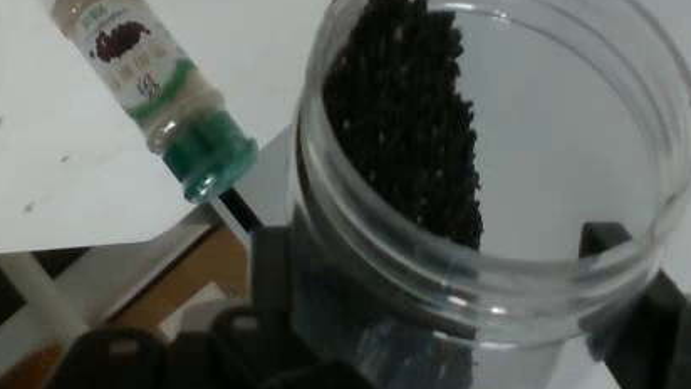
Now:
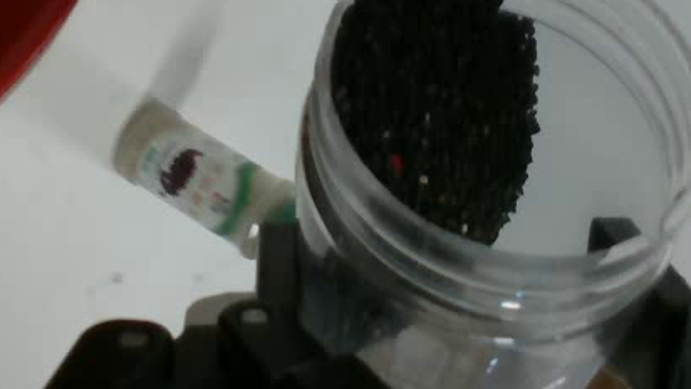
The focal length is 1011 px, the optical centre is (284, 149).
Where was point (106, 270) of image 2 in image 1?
out of view
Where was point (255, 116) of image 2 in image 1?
[191, 28]
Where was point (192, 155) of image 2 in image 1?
[138, 29]
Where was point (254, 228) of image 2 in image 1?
[171, 123]
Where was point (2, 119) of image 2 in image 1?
out of view
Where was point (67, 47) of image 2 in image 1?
out of view
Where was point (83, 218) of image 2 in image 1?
[0, 47]
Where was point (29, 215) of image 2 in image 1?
out of view
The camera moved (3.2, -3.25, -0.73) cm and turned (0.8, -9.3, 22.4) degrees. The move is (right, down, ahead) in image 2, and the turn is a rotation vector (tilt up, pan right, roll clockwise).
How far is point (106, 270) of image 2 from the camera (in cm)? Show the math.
Same point in image 1: out of view, so can't triangulate
Depth by eye: about 48.6 cm
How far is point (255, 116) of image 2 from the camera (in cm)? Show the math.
Same point in image 1: (191, 28)
Lens distortion: small
Without the rotation = (191, 28) rotated by (-0.8, 9.3, -22.4) degrees = (315, 55)
Parallax in y = 55 - 116 = -61 px
Pixels from centre = 55 - 149 = -94 px
Depth = (focal length * move down - pixels from centre * move ahead) / parallax = (1011 * (-3.25) - (-94) * (-0.73)) / (-61) = (-3285.75 - 68.62) / (-61) = -3354.37 / (-61) = 55.0 cm
